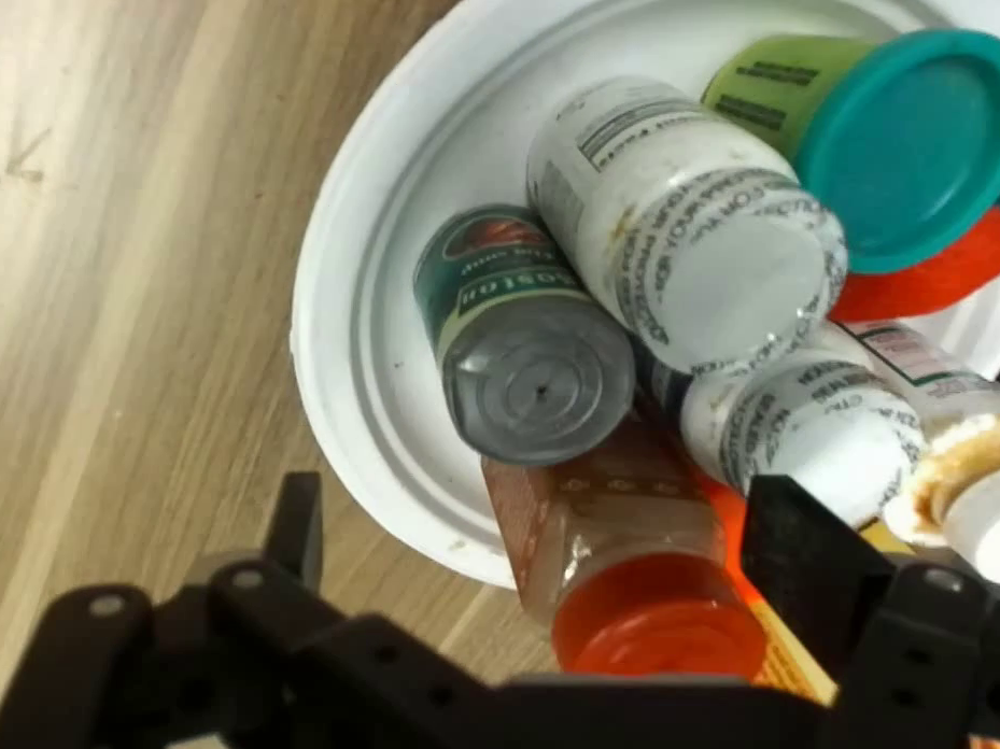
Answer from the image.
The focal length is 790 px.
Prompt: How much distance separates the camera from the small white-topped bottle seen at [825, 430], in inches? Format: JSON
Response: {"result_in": 6.6}

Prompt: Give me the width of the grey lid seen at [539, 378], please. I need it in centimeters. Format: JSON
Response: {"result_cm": 4.2}

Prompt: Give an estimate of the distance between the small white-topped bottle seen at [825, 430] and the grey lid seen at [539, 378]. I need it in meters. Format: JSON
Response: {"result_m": 0.060}

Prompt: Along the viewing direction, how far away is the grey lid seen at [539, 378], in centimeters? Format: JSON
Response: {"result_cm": 17.3}

